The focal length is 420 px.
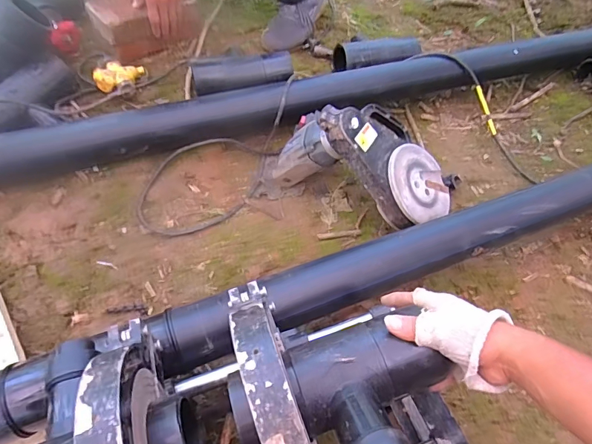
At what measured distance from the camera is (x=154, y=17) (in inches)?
39.31

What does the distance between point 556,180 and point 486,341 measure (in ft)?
1.68

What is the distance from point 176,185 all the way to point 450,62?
2.288 ft

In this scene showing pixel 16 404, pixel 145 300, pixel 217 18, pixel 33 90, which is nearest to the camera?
pixel 16 404

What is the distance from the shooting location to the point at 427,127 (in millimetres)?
1043

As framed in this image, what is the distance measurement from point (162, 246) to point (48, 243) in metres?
0.19

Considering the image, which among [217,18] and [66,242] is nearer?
[66,242]

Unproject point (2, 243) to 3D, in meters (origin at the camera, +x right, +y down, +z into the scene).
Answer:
(-0.527, 0.038, 0.792)

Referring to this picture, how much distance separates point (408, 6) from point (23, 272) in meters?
1.30

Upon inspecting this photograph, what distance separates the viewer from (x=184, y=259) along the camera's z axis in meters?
0.81

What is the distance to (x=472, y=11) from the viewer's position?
1.30m

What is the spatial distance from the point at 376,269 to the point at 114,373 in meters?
0.41

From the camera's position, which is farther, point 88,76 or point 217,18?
point 217,18

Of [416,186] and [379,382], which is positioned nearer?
[379,382]

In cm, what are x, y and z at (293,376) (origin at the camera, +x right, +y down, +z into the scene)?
(-0.2, 15.4, 41.7)

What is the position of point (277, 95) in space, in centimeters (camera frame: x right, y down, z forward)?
(-3.8, -27.0, 89.3)

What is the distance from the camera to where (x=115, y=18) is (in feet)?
3.18

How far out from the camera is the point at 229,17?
1.17 metres

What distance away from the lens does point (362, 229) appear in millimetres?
847

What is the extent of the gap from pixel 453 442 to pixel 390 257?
0.918 ft

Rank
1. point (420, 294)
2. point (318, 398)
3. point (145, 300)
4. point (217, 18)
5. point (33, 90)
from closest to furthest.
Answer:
1. point (318, 398)
2. point (420, 294)
3. point (145, 300)
4. point (33, 90)
5. point (217, 18)

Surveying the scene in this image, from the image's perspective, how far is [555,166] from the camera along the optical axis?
0.98 meters

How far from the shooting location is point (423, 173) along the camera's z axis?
0.80 meters
